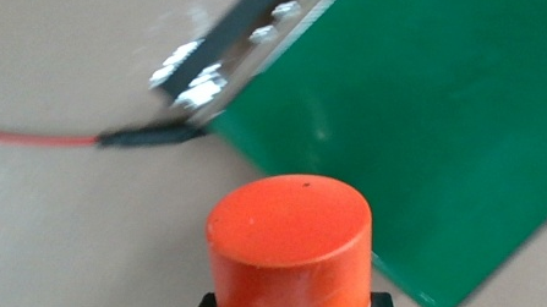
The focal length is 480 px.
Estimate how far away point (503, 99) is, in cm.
21.2
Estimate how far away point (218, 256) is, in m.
0.122
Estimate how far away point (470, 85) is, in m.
0.208
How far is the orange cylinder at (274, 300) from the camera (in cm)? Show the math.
Real size ≈ 4.2 cm
Opposite edges: (217, 301), (369, 300)
Size in the image = √((369 − 217)² + (301 − 300)²) = 152 px
Depth = focal length × real size / size in the image = 480 × 4.2 / 152 = 13.3 cm
